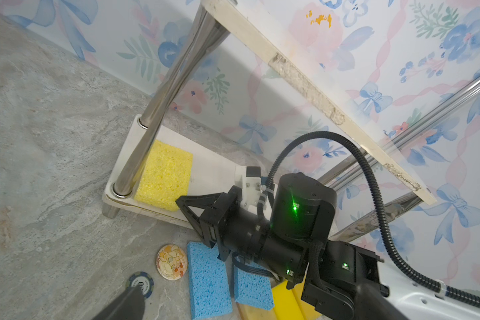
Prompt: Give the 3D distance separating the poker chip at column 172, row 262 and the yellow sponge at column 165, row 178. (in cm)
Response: 13.6 centimetres

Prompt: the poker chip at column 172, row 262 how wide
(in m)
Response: 0.053 metres

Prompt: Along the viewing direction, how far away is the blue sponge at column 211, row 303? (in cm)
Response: 38.0 centimetres

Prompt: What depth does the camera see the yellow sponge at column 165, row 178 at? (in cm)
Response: 37.9 centimetres

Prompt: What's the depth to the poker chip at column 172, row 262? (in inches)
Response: 15.1 inches

